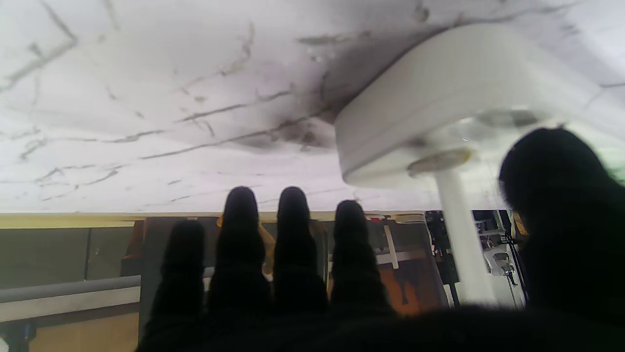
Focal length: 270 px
Q1. How much distance lies between the spot at [90, 176] and the spot at [231, 118], point to point?
A. 197mm B. 136mm
A1. B

Q2. Identify the one closer to the camera: the spot at [239, 223] or the spot at [495, 72].
A. the spot at [495, 72] B. the spot at [239, 223]
A2. A

Q3. Tell me the distance from the camera to the spot at [231, 118].
A. 135mm B. 512mm C. 263mm
A3. A

Q4. Determine whether the spot at [480, 60] is positioned at a distance of less than 120mm from the camera.
A. Yes B. No
A4. A

Q5. Are the camera and the spot at [34, 105] more than 200mm apart?
A. Yes B. No
A5. B

Q6. Check whether the distance from the camera to the spot at [248, 105] is below 50mm.
A. No B. Yes
A6. A

